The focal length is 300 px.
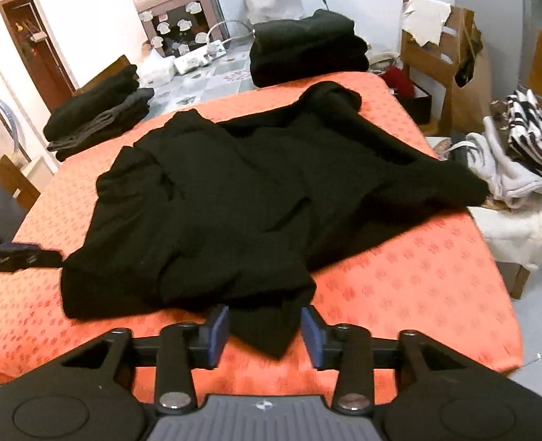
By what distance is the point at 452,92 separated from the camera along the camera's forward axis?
31.59 inches

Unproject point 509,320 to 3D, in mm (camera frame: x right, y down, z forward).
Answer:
(211, 84, 196)

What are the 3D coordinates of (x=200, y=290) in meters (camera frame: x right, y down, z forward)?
(-0.059, 0.058, 0.244)

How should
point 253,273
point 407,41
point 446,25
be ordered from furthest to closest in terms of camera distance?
point 407,41, point 446,25, point 253,273

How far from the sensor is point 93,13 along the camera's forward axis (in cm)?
97.9

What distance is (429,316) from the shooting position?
8.81 inches

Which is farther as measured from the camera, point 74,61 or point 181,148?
point 74,61

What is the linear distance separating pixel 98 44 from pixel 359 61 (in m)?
1.244

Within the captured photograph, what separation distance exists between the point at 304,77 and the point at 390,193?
0.422 metres

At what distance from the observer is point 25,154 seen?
92.49 inches

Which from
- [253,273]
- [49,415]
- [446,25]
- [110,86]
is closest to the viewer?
[49,415]

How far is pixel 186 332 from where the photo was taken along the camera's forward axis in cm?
9.1

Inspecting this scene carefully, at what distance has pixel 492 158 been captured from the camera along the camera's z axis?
2.211ft

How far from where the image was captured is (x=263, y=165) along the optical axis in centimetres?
39.8

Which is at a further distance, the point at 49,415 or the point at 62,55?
the point at 62,55

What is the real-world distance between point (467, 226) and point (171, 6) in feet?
3.682

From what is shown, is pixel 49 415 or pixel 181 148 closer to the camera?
pixel 49 415

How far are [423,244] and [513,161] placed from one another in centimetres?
61.4

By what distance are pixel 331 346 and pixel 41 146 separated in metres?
3.329

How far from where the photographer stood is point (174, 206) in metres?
0.380

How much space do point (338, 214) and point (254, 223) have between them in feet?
0.297

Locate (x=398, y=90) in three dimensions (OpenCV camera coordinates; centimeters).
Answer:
(48.7, -50.3, 102.3)

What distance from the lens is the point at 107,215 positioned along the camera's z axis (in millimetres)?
416
